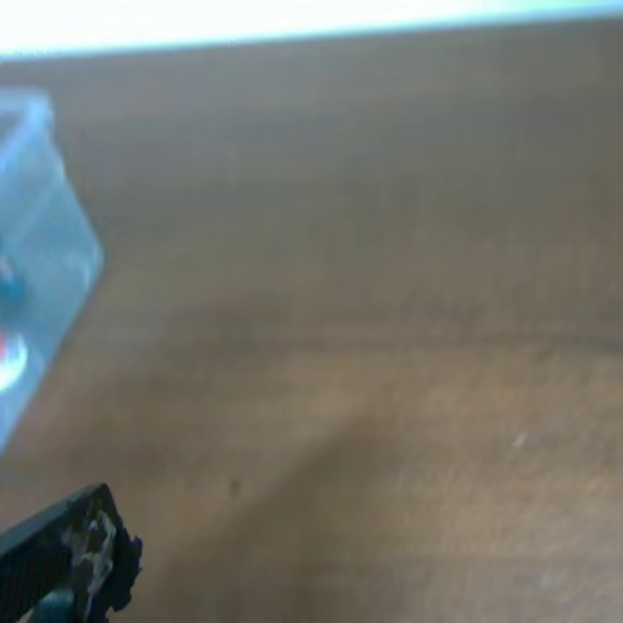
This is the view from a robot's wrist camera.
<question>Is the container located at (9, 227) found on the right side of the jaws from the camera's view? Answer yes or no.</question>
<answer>No</answer>
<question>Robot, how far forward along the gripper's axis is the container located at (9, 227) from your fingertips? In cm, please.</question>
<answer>18cm</answer>
